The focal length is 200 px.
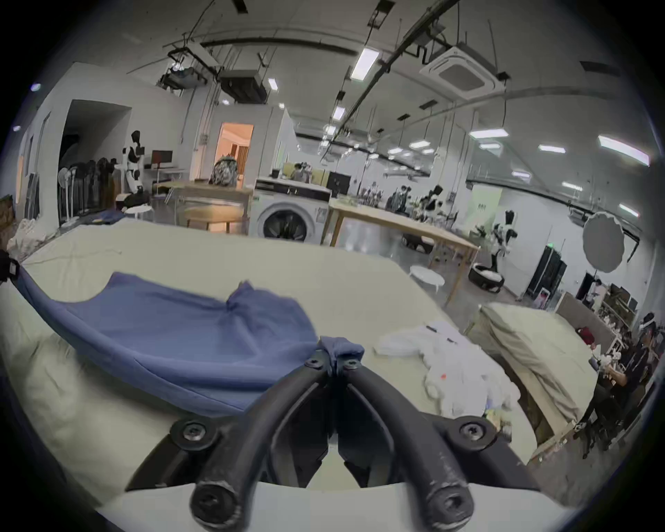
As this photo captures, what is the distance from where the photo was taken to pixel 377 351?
43.9cm

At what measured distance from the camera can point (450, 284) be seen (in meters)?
2.791

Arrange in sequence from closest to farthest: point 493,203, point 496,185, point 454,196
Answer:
point 493,203, point 454,196, point 496,185

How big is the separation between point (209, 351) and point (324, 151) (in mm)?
8845

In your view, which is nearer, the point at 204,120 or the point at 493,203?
the point at 493,203

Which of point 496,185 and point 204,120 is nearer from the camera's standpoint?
point 204,120

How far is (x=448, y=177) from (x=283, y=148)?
5.839m

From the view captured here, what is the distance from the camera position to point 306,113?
6.754 meters

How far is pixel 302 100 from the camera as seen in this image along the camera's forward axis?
6412mm

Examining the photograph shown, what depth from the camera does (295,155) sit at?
7484mm

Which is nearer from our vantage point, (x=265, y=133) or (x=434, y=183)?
(x=265, y=133)

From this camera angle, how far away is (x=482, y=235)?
297.0cm

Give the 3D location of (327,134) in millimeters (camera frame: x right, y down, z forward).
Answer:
(-232, -5575, 7189)

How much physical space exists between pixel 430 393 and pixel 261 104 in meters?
7.197

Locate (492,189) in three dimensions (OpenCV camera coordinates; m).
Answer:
(3.849, -1.845, 3.466)

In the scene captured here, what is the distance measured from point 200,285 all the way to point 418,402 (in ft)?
2.103

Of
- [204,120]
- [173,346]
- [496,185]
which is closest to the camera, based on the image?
[173,346]

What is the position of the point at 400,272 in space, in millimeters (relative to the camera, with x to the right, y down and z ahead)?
(351, 35, 983)

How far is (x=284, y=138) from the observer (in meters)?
5.889

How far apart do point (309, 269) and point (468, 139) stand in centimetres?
753.9

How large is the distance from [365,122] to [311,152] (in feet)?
9.584

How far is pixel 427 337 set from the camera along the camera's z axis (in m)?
0.468

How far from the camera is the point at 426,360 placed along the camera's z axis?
42.3cm
